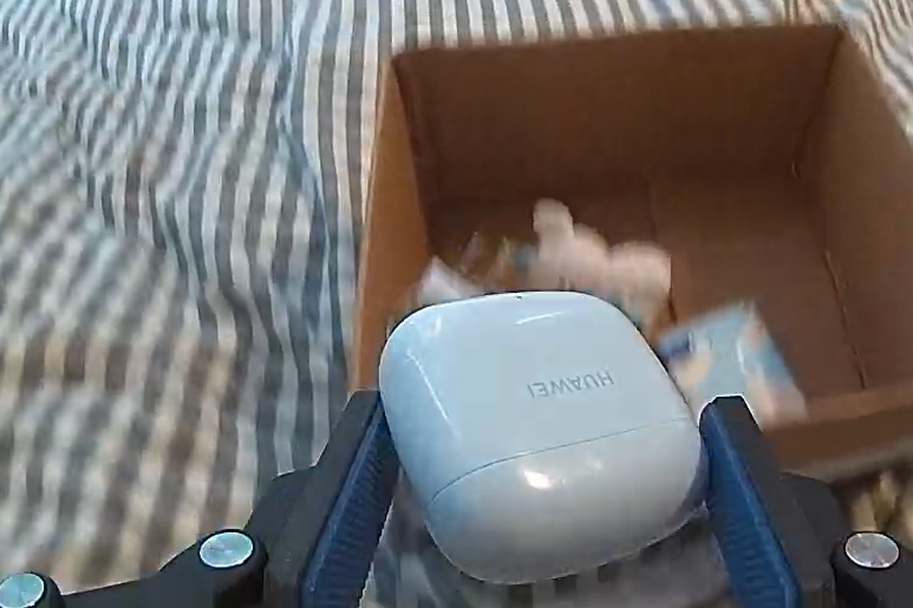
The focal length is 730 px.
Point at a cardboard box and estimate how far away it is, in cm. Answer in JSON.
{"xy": [880, 175], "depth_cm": 30.0}
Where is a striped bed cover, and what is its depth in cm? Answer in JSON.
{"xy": [43, 246], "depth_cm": 30.3}
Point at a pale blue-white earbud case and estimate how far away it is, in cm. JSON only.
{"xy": [539, 433], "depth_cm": 9.8}
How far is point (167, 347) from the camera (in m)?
0.286
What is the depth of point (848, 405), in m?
0.208
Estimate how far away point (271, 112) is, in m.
0.447
